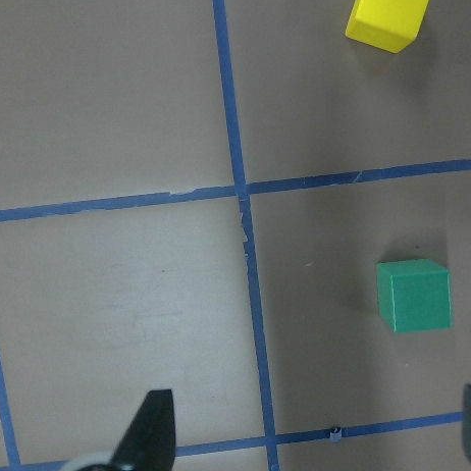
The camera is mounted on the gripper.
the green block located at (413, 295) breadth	0.063 m
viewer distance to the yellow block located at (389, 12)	0.354 m
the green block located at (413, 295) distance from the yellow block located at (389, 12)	0.219 m
